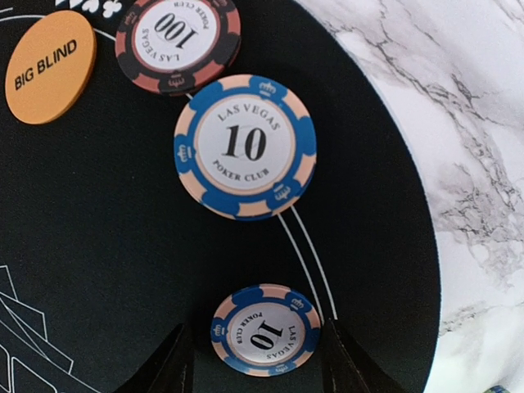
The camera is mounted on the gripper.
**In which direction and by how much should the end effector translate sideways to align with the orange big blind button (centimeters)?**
Left: 8.0 cm

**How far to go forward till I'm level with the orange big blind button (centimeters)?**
~3.5 cm

